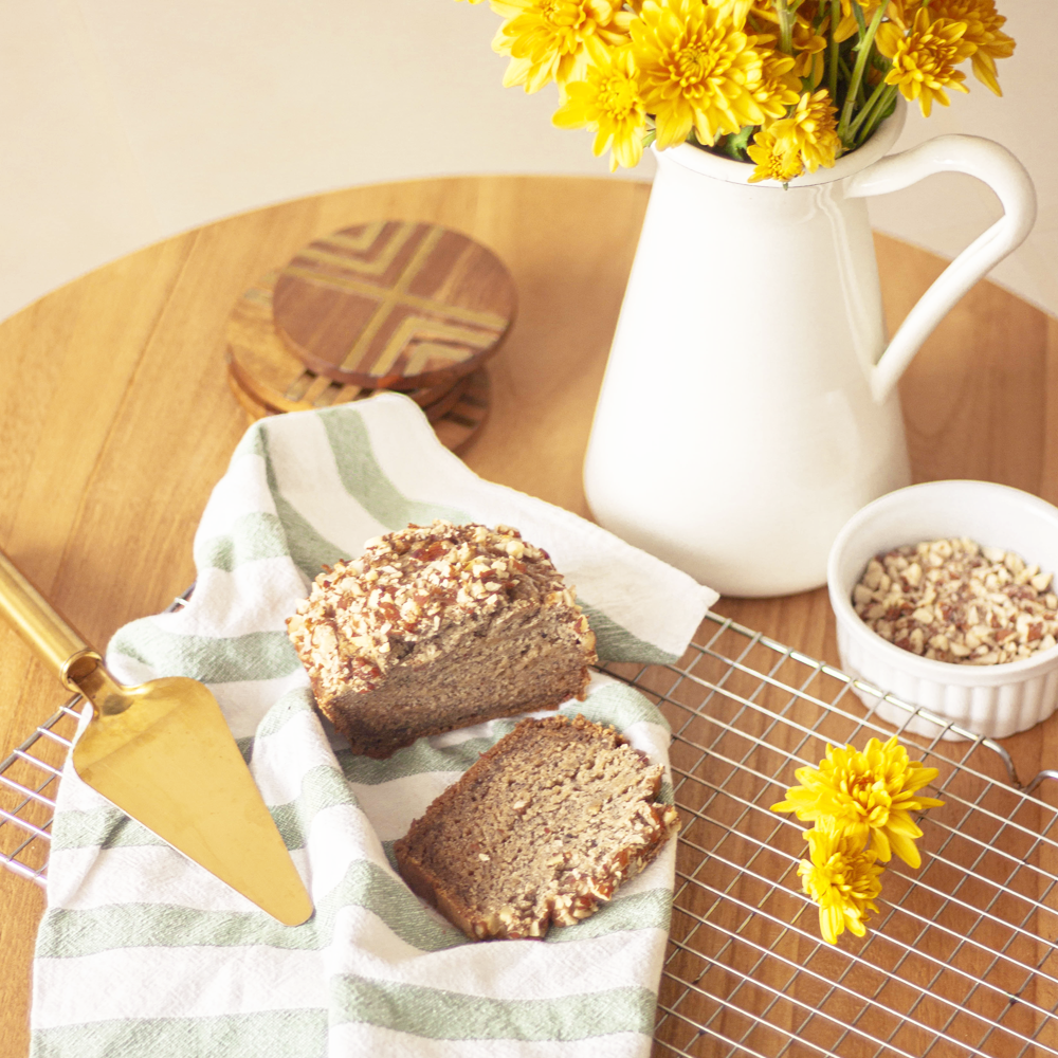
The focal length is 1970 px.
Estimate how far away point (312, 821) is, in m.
0.725
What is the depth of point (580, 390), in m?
0.937
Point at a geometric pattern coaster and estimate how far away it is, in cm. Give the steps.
Position in the image: (394, 305)
Edge pixels: (273, 307), (514, 303)
Size in the image = sqrt((514 - 273)^2 + (307 - 303)^2) = 241 px
True size ≈ 11.3 cm
Distance = focal length * true size / size in the image = 1970 * 11.3 / 241 = 92.4 cm
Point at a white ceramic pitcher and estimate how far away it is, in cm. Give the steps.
Position in the image: (770, 359)
Edge pixels: (664, 558), (901, 101)
Size in the image = sqrt((901 - 664)^2 + (558 - 101)^2) = 515 px
True size ≈ 20.2 cm
Distance = focal length * true size / size in the image = 1970 * 20.2 / 515 = 77.3 cm
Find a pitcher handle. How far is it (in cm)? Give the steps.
Position in the image: (972, 256)
Edge pixels: (883, 400), (981, 138)
Size in the image = sqrt((981 - 883)^2 + (400 - 138)^2) = 280 px
True size ≈ 10.3 cm
Distance = focal length * true size / size in the image = 1970 * 10.3 / 280 = 72.5 cm
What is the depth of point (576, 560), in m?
0.826
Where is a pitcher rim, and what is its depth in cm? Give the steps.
Position in the image: (807, 179)
Edge pixels: (659, 164), (894, 143)
Size in the image = sqrt((894 - 659)^2 + (164 - 143)^2) = 236 px
True size ≈ 8.5 cm
Distance = focal length * true size / size in the image = 1970 * 8.5 / 236 = 71.0 cm
